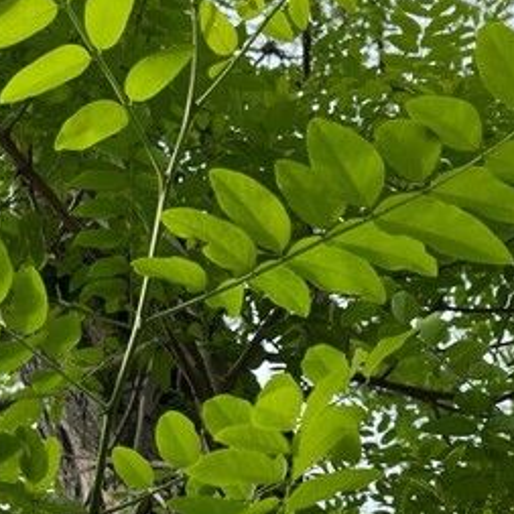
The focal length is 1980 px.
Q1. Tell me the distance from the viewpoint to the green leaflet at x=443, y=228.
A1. 59.5 cm

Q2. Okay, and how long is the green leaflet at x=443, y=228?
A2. 4.3 cm

